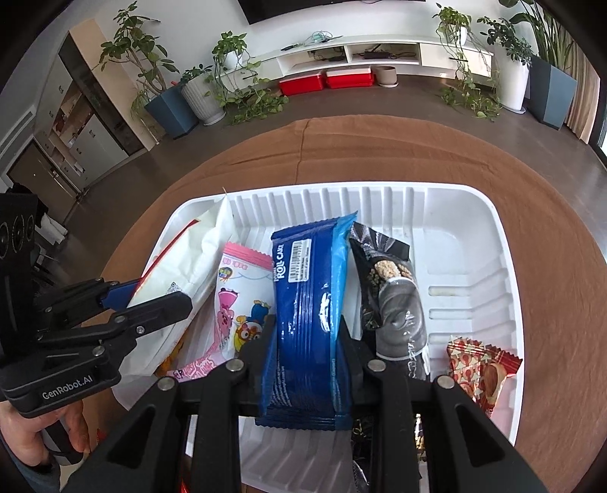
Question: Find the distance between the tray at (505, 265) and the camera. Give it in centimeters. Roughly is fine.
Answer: around 10 cm

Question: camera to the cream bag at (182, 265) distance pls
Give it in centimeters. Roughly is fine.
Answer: around 13 cm

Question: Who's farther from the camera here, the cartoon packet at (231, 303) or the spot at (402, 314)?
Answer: the cartoon packet at (231, 303)

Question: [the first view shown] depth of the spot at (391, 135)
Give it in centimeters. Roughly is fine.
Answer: around 22 cm

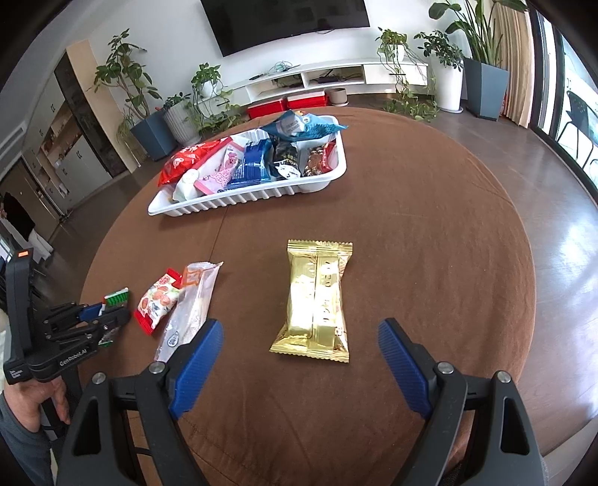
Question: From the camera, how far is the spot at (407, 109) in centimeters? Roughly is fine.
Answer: around 140 cm

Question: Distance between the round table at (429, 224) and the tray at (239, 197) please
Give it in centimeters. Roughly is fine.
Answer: around 21 cm

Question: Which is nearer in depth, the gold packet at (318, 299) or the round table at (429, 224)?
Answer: the gold packet

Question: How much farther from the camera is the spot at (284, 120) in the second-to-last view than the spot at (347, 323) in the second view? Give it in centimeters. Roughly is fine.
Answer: 123 cm

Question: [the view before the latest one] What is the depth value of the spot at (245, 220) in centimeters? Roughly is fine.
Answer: around 20 cm

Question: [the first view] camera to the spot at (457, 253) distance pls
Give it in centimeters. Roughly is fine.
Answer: around 14 cm

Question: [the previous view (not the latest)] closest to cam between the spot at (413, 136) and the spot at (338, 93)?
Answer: the spot at (413, 136)

